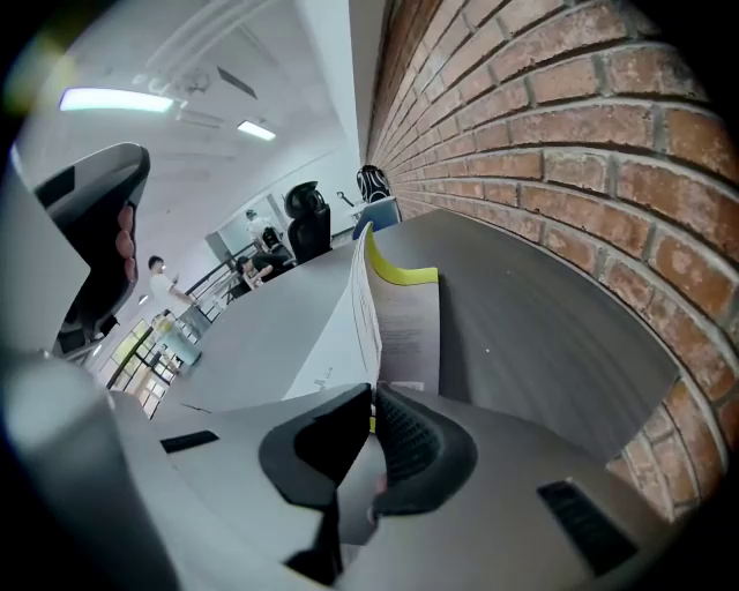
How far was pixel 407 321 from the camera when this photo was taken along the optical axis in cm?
22.0

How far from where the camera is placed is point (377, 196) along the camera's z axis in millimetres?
1878

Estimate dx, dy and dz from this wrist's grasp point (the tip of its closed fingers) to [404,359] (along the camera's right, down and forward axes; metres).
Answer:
(0.040, 0.014, 0.077)

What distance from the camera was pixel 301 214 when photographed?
2.819 ft

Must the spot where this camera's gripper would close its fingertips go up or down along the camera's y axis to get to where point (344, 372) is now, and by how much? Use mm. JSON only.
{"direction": "down", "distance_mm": 39}

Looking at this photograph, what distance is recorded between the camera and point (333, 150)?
11.221 ft

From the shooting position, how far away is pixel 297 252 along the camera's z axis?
897 millimetres

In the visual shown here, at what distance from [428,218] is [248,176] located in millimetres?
5125

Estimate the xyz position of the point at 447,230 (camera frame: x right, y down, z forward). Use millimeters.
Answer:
(207, -193, 454)

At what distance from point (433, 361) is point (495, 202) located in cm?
39.6

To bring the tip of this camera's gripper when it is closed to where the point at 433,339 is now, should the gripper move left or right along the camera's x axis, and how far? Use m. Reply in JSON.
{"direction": "right", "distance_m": 0.076}

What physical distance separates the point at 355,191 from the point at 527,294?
15.553ft

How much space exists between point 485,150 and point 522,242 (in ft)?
0.715

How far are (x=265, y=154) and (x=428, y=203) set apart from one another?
470.1 cm

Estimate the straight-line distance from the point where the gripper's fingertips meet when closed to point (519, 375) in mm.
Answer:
149

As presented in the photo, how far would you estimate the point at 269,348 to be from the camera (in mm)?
325

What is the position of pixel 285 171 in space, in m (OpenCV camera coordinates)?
(-2.207, -3.172, 3.507)

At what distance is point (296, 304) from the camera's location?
17.19 inches

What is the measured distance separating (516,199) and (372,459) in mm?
462

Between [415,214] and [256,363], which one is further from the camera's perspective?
[415,214]

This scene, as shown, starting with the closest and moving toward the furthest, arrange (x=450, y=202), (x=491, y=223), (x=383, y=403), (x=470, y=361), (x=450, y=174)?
(x=383, y=403), (x=470, y=361), (x=491, y=223), (x=450, y=174), (x=450, y=202)

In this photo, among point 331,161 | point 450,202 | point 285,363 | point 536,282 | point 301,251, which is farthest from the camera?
point 331,161

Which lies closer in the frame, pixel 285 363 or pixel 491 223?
pixel 285 363

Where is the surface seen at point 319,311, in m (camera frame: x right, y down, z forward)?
(-0.118, 0.027, 0.363)

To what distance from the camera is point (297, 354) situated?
0.276 metres

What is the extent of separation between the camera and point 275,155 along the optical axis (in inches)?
123.77

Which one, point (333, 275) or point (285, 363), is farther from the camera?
point (333, 275)
